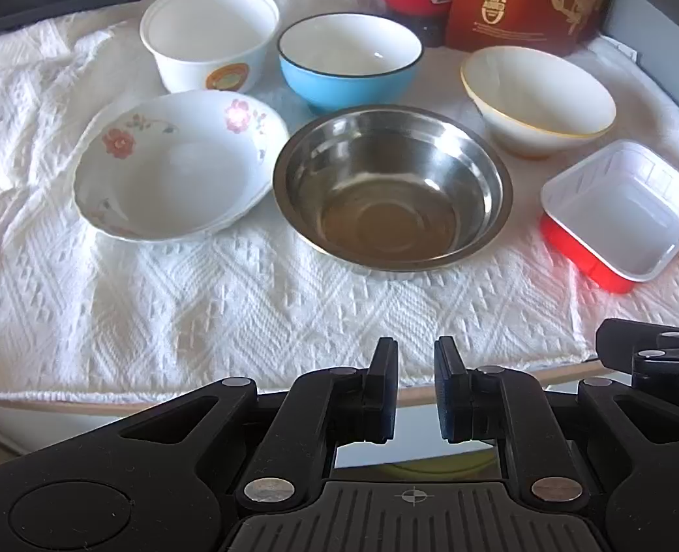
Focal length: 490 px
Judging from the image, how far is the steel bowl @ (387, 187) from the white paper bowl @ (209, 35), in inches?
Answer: 10.9 inches
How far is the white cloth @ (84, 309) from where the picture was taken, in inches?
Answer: 12.9 inches
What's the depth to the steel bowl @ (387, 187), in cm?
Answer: 40.8 centimeters
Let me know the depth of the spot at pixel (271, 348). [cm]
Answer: 32.2 centimeters
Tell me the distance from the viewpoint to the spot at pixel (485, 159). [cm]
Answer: 36.0 centimeters
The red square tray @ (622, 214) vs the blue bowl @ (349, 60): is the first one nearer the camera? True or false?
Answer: true
